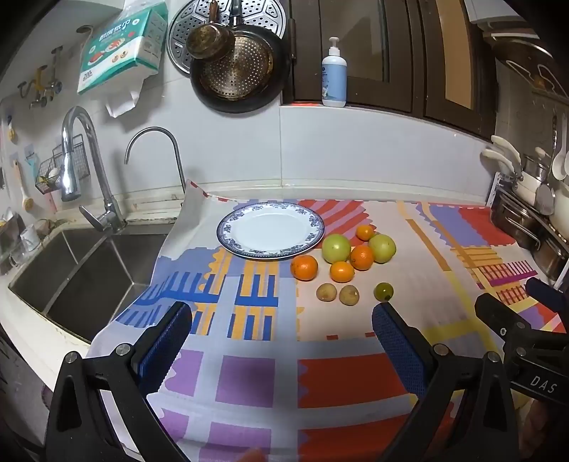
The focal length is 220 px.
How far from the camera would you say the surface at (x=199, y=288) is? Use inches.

12.7 inches

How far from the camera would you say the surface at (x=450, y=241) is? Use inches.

15.9 inches

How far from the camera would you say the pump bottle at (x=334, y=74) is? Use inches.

15.1 inches

